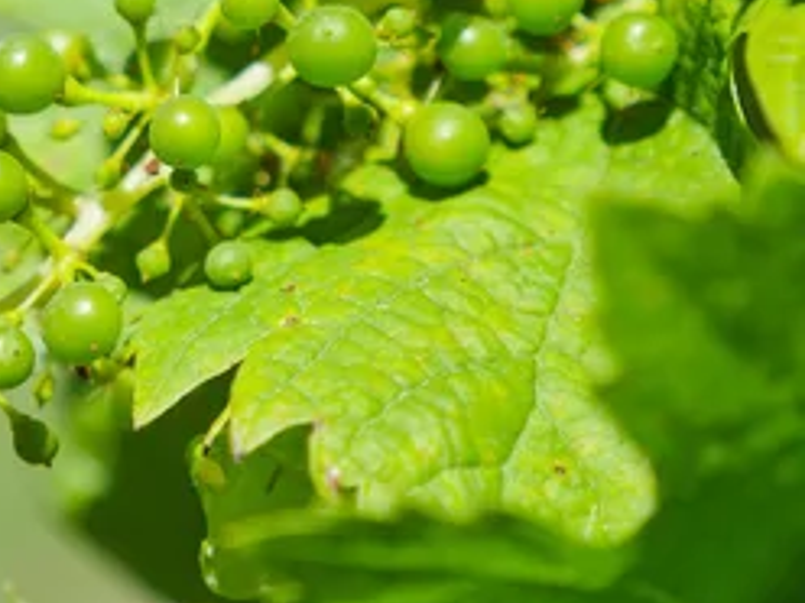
Q: Give the depth of the small grape bunch at x=271, y=24 relative to the camera.
A: approx. 27.9 centimetres
Q: Which is the far one, point x=774, y=348 or point x=718, y=56?
A: point x=718, y=56
Q: At what distance from the camera does the grapevine leaf at x=443, y=338 appear?
A: approx. 26.1 centimetres
Q: Quick one: depth of point x=452, y=393?
A: approx. 25.7 centimetres
Q: How long would a straight line from the grapevine leaf at x=443, y=338 to the small grape bunch at x=271, y=24 be?
A: approx. 3.2 centimetres
